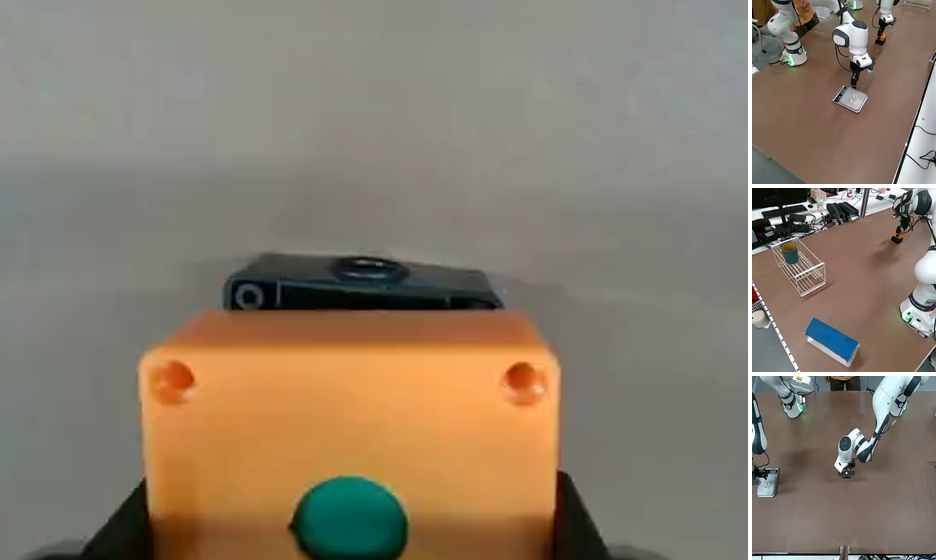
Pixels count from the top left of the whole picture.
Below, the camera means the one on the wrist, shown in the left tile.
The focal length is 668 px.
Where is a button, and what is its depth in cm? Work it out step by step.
Pixel: (349, 524)
Endpoints: (298, 508), (405, 544)
Apparent size = √((405 − 298)² + (544 − 508)²) = 113 px
Actual size ≈ 2.1 cm
Depth = focal length × actual size ÷ apparent size = 668 × 2.1 ÷ 113 = 12.4 cm
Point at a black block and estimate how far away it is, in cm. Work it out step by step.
Pixel: (362, 283)
Endpoints: (227, 281), (490, 281)
Apparent size = 490 − 227 = 263 px
Actual size ≈ 7.0 cm
Depth = focal length × actual size ÷ apparent size = 668 × 7.0 ÷ 263 = 17.8 cm
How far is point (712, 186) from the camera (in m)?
0.190
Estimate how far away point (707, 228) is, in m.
0.192
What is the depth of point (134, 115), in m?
0.188
